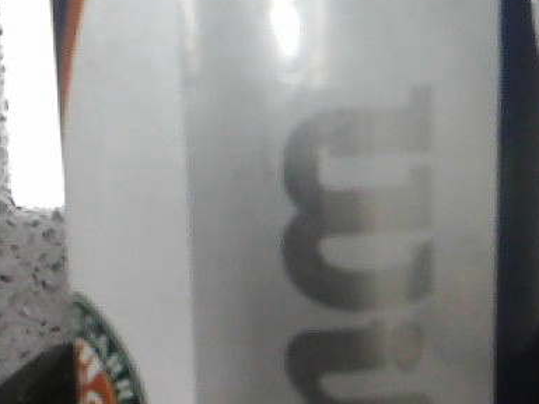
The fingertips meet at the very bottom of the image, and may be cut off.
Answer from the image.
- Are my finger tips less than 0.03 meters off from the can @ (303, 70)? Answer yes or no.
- No.
